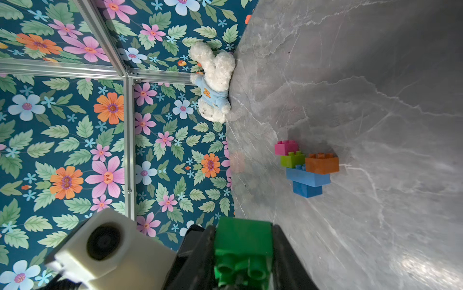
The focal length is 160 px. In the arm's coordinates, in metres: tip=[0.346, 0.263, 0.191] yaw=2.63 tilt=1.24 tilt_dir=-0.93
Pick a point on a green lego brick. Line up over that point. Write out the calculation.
Green lego brick: pixel (242, 239)
Spot straight below the gripper: (412, 193)
Offset right in the picture ~ 0.012 m (measured in the arm's xy plane; from this camera angle, the point appears left of the landing spot)
Offset up in the picture ~ 0.005 m (measured in the arm's xy plane; from this camera angle, the point appears below the landing spot)
Picture right, in the arm's axes = (cos(yaw), sin(yaw)) = (cos(2.63), sin(2.63)) = (-0.872, 0.490)
Picture up, in the arm's axes = (-sin(yaw), cos(yaw)) = (-0.490, -0.872)
Move = offset right * picture right + offset up * picture up = 0.012 * (-0.872, 0.490) + 0.005 * (-0.490, -0.872) = (-0.013, 0.002) m
Goal = tip + move = (0.346, 0.263) + (-0.013, 0.002) = (0.333, 0.265) m
Length of the move = sqrt((-0.013)**2 + 0.002**2) = 0.013 m
Lined up already (within 0.02 m)? 0.013 < 0.02, so yes
